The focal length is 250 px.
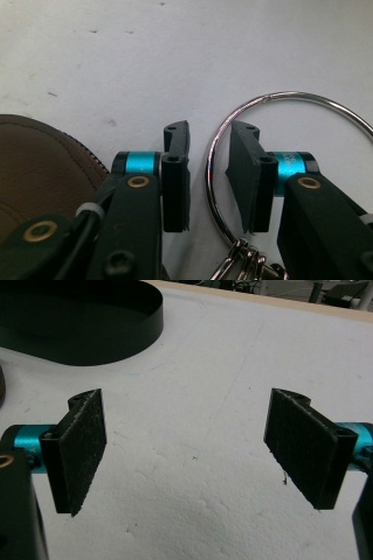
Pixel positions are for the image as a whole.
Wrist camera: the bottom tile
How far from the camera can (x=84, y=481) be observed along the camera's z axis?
0.086 m

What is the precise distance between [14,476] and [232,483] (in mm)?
128

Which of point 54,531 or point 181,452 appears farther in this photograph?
point 181,452

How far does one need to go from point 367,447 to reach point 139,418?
5.94 inches

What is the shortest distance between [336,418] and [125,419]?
0.533 feet

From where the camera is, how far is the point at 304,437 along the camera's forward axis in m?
0.088

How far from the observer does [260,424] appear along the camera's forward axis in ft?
0.647

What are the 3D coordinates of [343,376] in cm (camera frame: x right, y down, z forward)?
(13.9, -3.9, 23.8)

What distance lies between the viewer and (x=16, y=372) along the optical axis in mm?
239

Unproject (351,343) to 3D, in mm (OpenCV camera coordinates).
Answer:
(169, -79, 274)

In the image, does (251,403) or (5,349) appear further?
(5,349)

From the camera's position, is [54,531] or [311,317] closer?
[54,531]

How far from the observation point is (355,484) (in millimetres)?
164

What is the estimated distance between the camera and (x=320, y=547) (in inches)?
5.49

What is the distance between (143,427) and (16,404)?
0.118 m

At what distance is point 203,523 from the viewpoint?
0.479 feet

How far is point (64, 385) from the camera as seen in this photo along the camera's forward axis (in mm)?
226

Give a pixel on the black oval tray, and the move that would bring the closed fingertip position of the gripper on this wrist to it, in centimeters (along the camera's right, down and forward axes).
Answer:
(140, 327), offset (-4.4, -9.7, 13.1)
